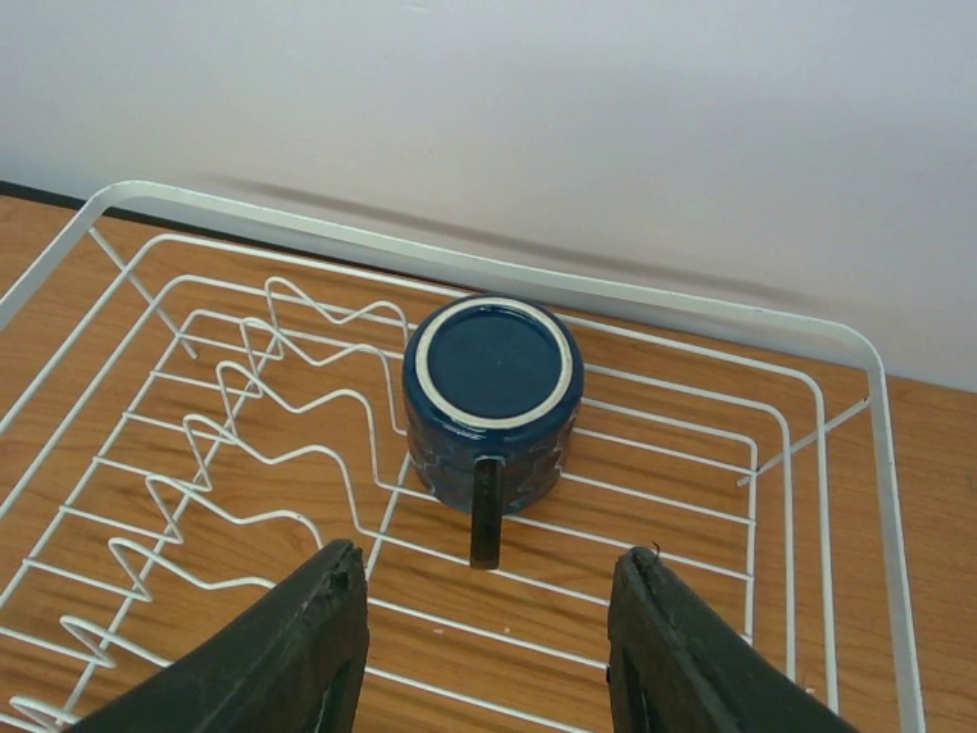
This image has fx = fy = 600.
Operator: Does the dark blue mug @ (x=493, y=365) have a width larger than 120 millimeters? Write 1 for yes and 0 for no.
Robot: 0
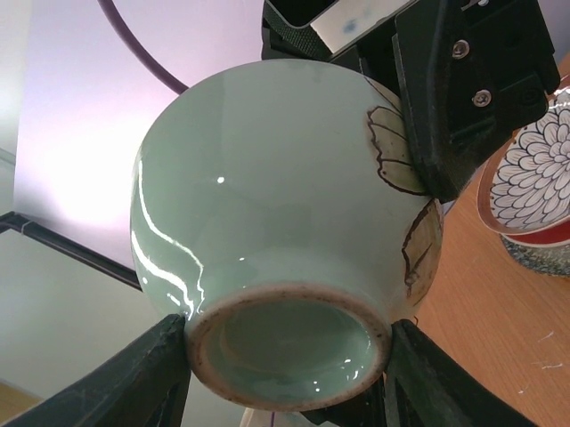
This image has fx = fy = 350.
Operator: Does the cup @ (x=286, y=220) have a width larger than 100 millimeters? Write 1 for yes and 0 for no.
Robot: 0
